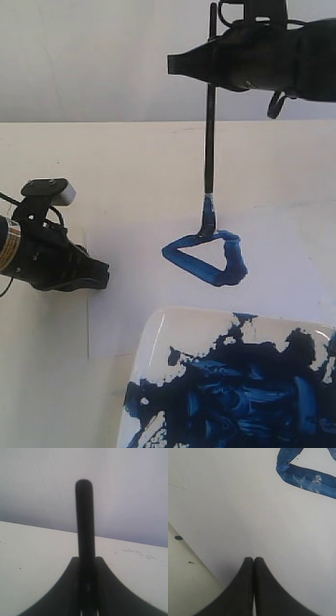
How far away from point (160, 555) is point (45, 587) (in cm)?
25.0

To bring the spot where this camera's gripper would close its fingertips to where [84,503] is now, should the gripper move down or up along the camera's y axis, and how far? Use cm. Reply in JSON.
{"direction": "up", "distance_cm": 4.3}

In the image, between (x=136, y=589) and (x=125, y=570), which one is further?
(x=125, y=570)

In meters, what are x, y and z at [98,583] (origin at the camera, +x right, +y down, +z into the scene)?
(0.007, 0.026, 0.090)

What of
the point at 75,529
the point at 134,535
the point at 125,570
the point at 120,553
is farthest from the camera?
the point at 75,529

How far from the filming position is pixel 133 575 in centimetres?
35.0

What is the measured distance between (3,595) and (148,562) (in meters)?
0.309

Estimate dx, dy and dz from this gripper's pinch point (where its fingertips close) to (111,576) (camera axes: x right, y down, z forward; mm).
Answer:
(13, -5, -29)

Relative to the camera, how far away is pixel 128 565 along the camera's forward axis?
1.207ft

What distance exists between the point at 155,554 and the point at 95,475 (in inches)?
8.85

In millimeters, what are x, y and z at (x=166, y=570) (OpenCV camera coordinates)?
(161, 75, 344)

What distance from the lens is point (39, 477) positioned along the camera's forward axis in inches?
19.01

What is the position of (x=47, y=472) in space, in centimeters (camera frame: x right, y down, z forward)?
(-9.8, -16.0, 45.9)

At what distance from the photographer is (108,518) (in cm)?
48.8

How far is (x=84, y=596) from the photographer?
10.1 centimetres

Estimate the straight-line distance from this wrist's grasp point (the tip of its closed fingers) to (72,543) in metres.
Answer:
0.320

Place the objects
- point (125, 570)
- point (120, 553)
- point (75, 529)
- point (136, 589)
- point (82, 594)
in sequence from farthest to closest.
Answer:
point (75, 529) > point (120, 553) > point (125, 570) > point (136, 589) > point (82, 594)

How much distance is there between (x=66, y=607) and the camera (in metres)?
0.067

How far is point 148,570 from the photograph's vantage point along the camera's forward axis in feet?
1.151

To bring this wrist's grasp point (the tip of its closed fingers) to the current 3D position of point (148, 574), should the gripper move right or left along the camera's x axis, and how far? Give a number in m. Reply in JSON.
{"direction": "right", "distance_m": 0.126}

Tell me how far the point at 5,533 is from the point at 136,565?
381 millimetres

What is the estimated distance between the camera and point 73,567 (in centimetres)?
10.4

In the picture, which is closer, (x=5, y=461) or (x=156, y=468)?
(x=156, y=468)

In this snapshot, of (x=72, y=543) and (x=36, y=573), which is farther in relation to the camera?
(x=72, y=543)

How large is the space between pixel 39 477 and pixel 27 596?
12.28 inches

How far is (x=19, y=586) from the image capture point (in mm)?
378

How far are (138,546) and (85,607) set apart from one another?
0.322m
